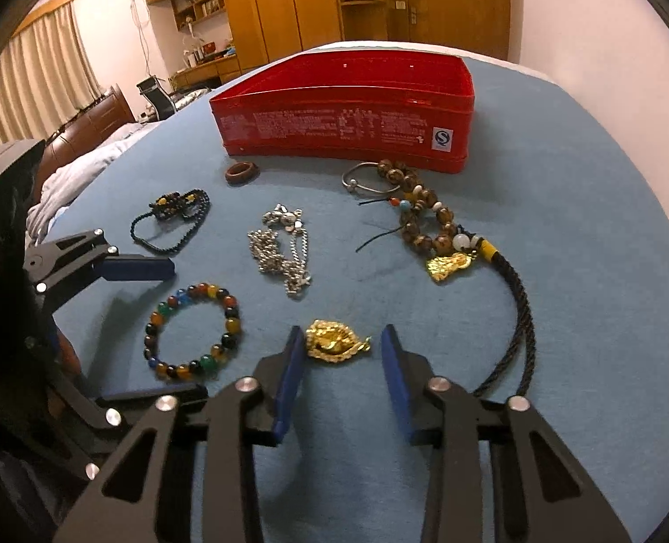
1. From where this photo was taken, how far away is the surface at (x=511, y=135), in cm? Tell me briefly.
Looks like 23.4 cm.
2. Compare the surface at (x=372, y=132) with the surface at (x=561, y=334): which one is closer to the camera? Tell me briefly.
Closer: the surface at (x=561, y=334)
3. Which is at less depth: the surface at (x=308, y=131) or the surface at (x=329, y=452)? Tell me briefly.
The surface at (x=329, y=452), I think.
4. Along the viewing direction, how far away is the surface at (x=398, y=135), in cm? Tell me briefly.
Estimated at 18.5 cm.
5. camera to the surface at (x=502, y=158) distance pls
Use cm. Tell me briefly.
20.5 cm, roughly.
